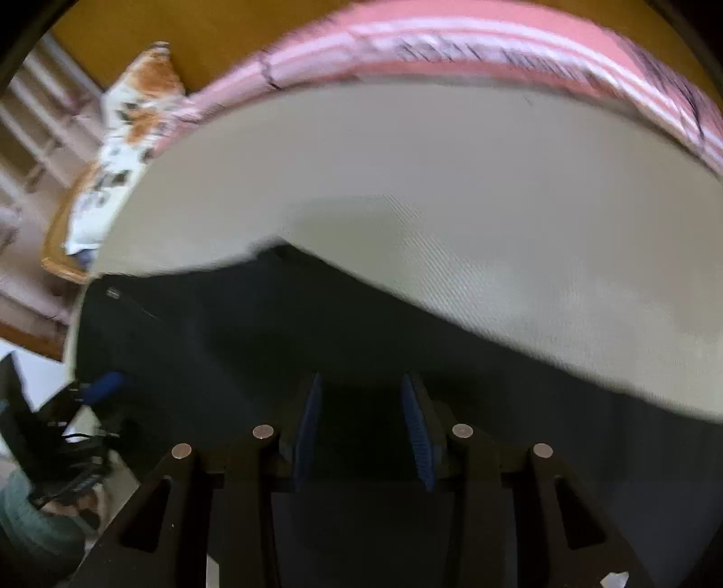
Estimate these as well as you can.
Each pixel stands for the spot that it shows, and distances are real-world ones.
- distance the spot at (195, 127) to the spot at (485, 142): 0.521 m
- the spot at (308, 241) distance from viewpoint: 0.188 m
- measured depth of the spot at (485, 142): 0.175 m
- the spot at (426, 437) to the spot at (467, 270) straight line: 0.100 m
